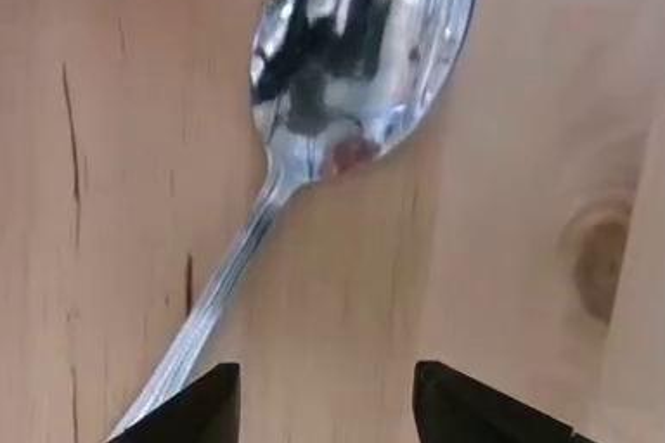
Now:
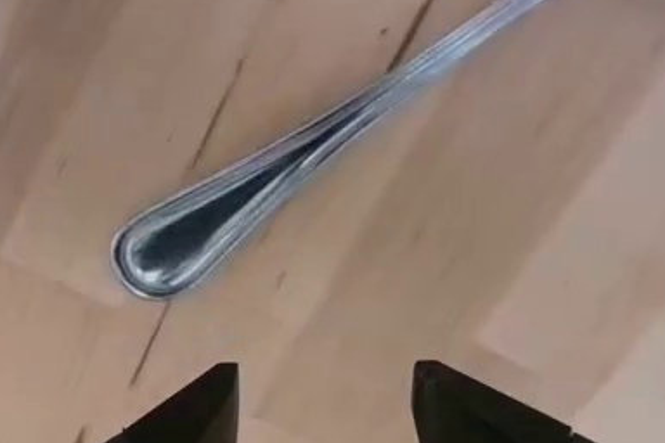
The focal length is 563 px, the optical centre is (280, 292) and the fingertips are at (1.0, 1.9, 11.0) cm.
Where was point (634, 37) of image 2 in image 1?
[388, 205]
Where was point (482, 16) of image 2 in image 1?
[241, 231]
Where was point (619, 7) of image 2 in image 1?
[357, 190]
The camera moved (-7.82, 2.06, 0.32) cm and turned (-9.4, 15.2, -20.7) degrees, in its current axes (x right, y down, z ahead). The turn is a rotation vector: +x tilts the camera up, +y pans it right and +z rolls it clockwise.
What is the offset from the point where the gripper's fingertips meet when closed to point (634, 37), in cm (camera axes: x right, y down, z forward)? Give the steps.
Match in image 1: (388, 205)
Lens distortion: small
Corrected for the turn = (388, 205) rotated by (9.4, -15.2, 20.7) degrees = (282, 130)
Parallax in x = 282 - 634 = -352 px
Pixels from centre = 282 - 280 = 2 px
Depth = (focal length * move right - pixels from centre * move ahead) / parallax = (563 * (-7.82) - 2 * 0.32) / (-352) = (-4402.66 - 0.64) / (-352) = -4403.3 / (-352) = 12.5 cm
Right of the camera ≈ 8.0 cm
Down from the camera ≈ -5.8 cm
Offset = (right, down, depth) - fingertips = (8.0, -5.8, 12.5) - (1.0, 1.9, 11.0) = (7.0, -7.7, 1.5) cm
If I closed now, would that point be between the fingertips? no
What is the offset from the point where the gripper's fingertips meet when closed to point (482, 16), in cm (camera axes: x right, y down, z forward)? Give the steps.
Match in image 1: (241, 231)
Lens distortion: small
Corrected for the turn = (241, 231) rotated by (9.4, -15.2, 20.7) degrees = (128, 92)
Parallax in x = 128 - 482 = -354 px
Pixels from centre = 128 - 280 = -152 px
Depth = (focal length * move right - pixels from centre * move ahead) / parallax = (563 * (-7.82) - (-152) * 0.32) / (-354) = (-4402.66 - (-48.64)) / (-354) = -4354.02 / (-354) = 12.3 cm
Right of the camera = (x - centre x) * depth / focal length = (482 - 280) * 12.3 / 563 = 4.4 cm
Down from the camera = (y - centre y) * depth / focal length = (16 - 292) * 12.3 / 563 = -6.0 cm
Offset = (right, down, depth) - fingertips = (4.4, -6.0, 12.3) - (1.0, 1.9, 11.0) = (3.4, -7.9, 1.3) cm
If I closed now, would that point be between the fingertips? no
